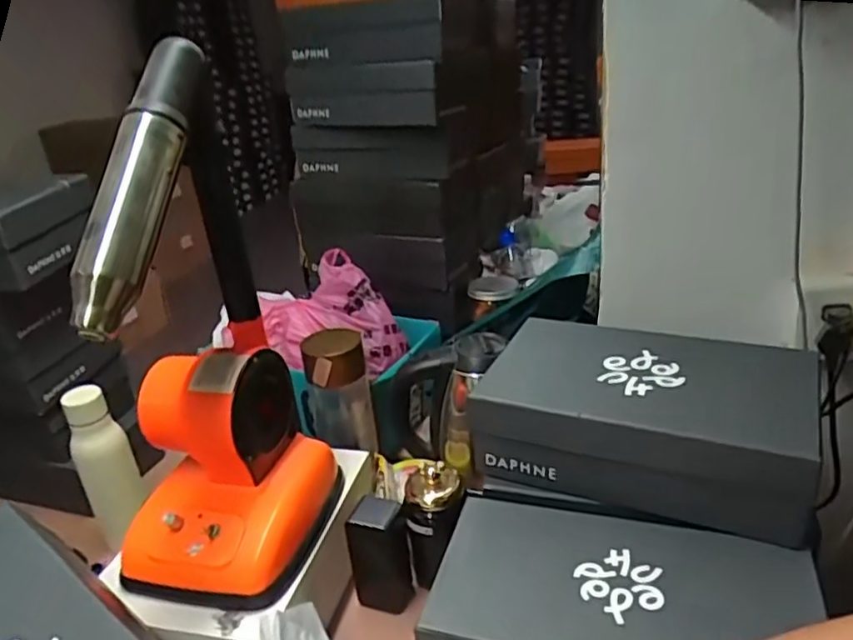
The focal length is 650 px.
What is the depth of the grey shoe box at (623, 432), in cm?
64.4
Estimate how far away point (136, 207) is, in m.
0.516
